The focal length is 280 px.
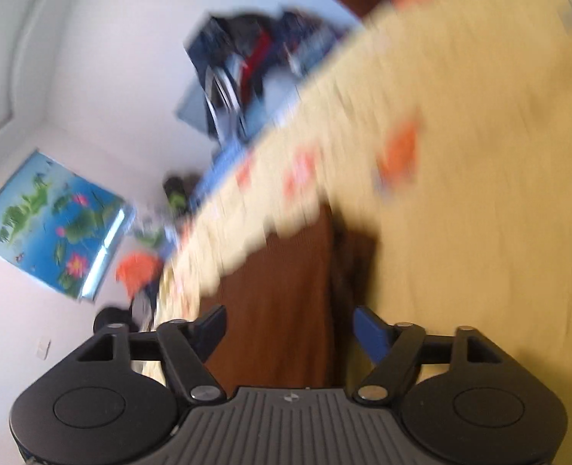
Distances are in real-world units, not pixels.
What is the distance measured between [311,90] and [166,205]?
2804mm

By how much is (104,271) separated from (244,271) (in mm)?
2451

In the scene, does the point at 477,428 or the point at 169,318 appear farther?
the point at 169,318

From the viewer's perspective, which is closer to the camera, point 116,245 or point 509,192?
point 509,192

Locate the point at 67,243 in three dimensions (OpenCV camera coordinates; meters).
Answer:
(-2.028, 0.083, 2.058)

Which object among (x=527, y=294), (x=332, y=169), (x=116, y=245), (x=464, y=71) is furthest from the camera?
(x=116, y=245)

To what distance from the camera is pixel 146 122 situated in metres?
2.585

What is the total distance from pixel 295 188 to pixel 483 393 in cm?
37.7

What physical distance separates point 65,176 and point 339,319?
128.44 inches

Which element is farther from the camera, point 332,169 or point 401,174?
point 332,169

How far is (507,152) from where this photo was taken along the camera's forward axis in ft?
0.467

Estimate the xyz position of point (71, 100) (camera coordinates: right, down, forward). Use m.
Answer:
(-2.402, -1.497, 2.243)

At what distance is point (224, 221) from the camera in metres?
0.660

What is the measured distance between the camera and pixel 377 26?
43.7 cm

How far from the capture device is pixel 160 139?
275.1cm

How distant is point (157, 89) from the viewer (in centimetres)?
230.7

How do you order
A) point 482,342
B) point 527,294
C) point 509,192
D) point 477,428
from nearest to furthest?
point 477,428, point 482,342, point 527,294, point 509,192

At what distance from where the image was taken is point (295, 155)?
46.8 cm

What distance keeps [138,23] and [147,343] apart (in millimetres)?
2843

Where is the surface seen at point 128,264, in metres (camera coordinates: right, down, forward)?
(-1.047, 0.207, 1.682)

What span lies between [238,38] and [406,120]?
1.861 metres

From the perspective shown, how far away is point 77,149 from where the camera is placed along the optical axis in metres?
2.559

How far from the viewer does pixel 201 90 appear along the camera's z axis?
2.327m
